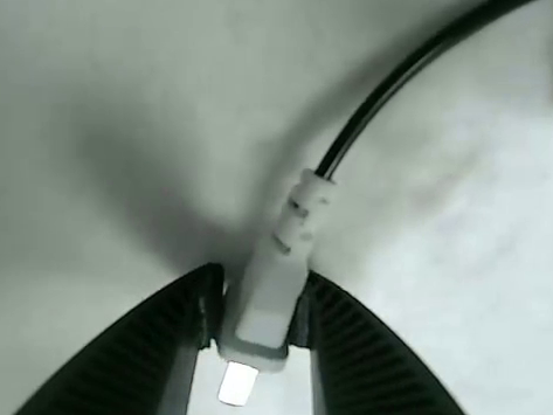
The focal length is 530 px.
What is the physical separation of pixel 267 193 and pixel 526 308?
0.06m

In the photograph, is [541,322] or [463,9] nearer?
[463,9]

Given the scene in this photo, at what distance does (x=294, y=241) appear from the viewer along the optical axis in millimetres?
104

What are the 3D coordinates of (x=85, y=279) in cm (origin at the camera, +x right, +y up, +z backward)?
(-4.2, -1.6, -11.5)

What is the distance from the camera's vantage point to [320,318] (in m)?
0.10

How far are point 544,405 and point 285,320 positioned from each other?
7.2 centimetres

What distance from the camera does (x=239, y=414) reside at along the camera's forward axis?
0.13 m

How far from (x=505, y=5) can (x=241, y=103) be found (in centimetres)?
4.8

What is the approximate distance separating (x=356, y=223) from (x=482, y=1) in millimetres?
46

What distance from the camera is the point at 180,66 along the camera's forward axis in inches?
3.74

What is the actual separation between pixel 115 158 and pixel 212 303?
37 mm

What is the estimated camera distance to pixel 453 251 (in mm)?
112

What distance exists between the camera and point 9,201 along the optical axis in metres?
0.11

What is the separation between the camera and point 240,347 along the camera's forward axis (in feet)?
0.37

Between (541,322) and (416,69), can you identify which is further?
(541,322)

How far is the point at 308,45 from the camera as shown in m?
0.09

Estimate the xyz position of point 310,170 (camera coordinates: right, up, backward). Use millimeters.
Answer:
(7, 7, -103)

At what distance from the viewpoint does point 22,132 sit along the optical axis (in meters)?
0.10

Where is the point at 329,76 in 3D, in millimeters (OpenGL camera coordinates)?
(9, 24, -96)
